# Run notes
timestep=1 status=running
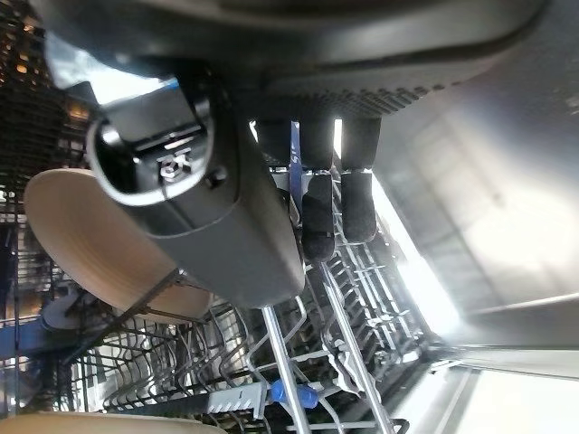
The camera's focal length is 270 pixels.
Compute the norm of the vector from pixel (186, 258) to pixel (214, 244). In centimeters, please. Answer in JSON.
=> {"result_cm": 0.8}
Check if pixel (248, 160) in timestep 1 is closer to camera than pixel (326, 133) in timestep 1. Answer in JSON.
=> {"result": true}
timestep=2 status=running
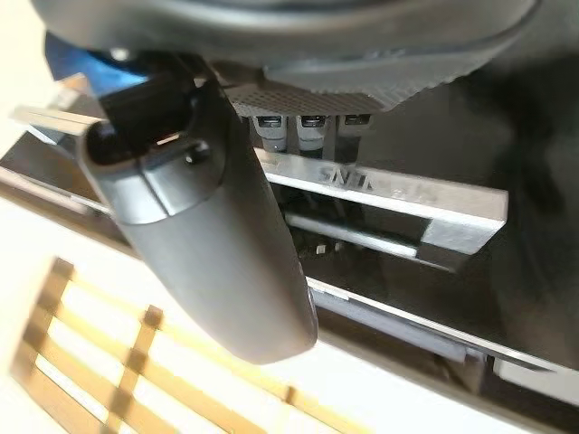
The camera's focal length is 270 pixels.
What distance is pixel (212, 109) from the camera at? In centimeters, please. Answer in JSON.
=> {"result_cm": 6.1}
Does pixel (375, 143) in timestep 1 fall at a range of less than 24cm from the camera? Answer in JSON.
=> {"result": true}
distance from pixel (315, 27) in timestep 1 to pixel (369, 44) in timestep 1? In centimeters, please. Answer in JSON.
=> {"result_cm": 1.1}
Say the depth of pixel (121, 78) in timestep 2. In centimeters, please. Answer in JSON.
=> {"result_cm": 5.7}
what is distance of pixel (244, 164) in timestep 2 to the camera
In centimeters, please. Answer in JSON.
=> {"result_cm": 7.0}
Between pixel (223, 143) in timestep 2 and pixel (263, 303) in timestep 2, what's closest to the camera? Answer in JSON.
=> {"result": "pixel (223, 143) in timestep 2"}
